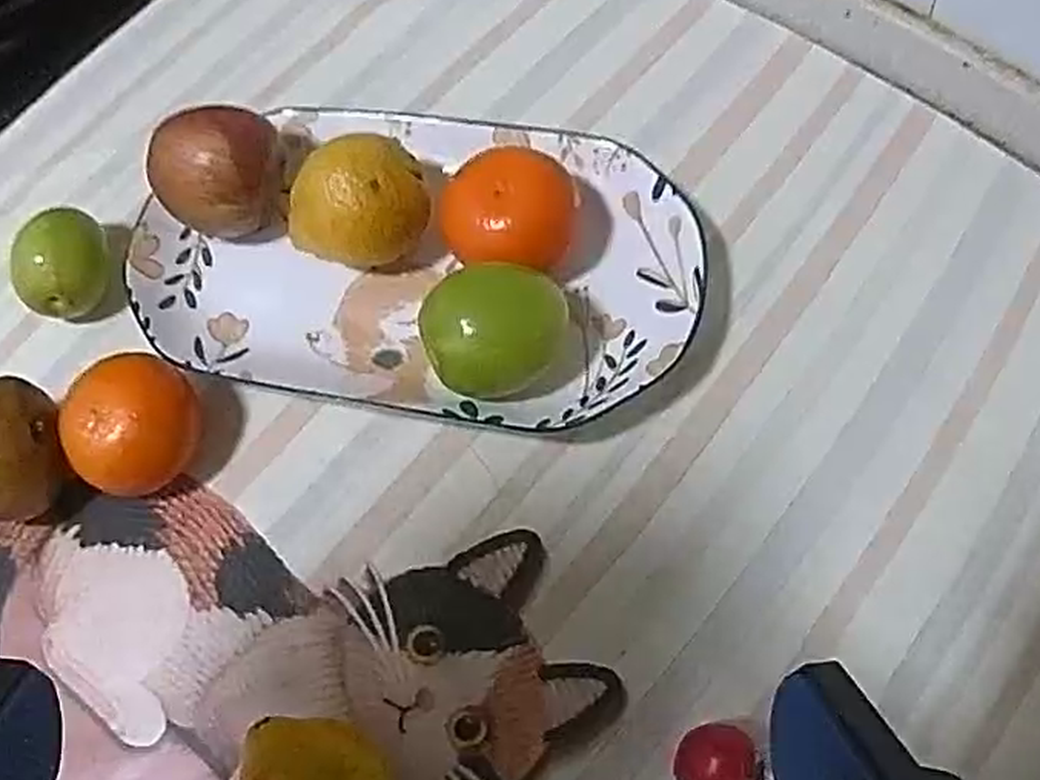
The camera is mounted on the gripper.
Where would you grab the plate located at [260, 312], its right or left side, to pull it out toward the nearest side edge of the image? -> left
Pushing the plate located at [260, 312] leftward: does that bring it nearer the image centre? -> no
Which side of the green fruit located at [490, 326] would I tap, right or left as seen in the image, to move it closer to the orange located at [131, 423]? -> right
